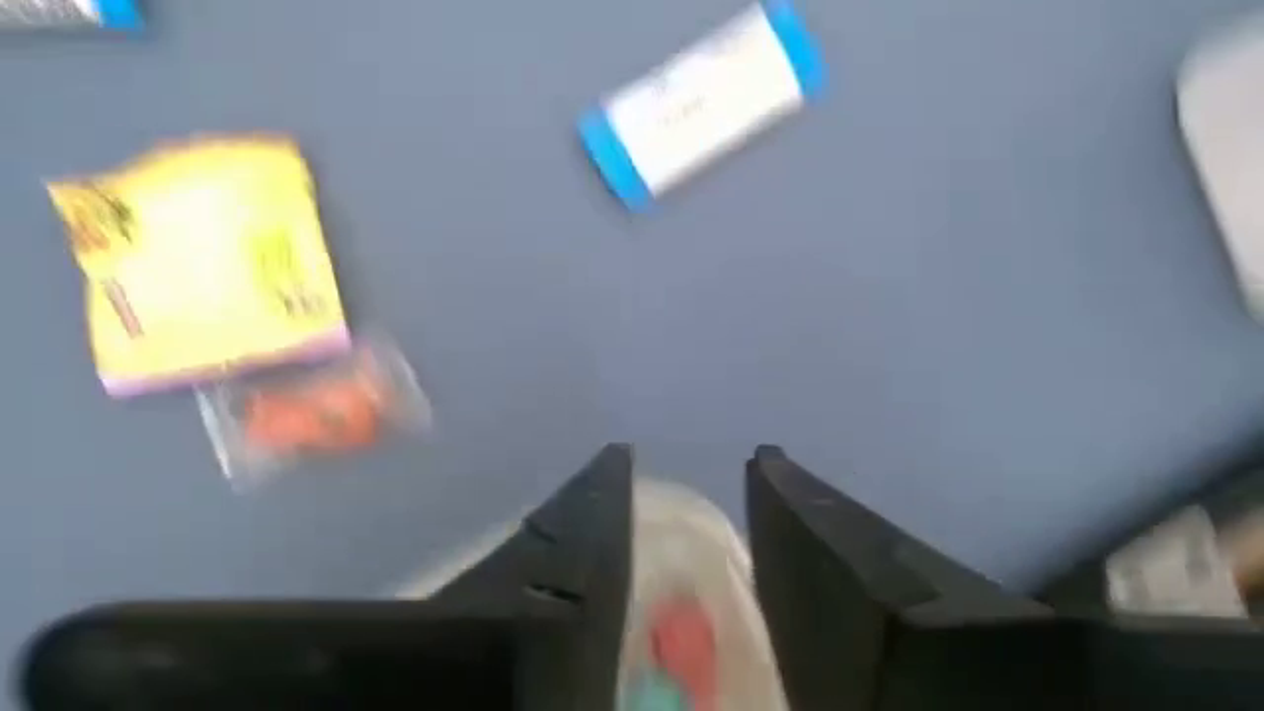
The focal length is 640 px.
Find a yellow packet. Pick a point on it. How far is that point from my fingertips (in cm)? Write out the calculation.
Where the fingertips would meet: at (698, 468), depth ≈ 10.9 cm
Yellow packet: at (194, 224), depth ≈ 21.3 cm
Forward = object depth − fingertip depth = 21.3 − 10.9 = 10.4 cm
Right of the fingertips ≈ -15.9 cm
Down from the fingertips ≈ -6.4 cm
Total distance = √(forward² + right² + down²) = √(10.4² + (-15.9)² + (-6.4)²) = 20.0 cm
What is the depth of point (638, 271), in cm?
24.5
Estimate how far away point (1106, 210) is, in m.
0.273
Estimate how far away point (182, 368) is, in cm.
21.2
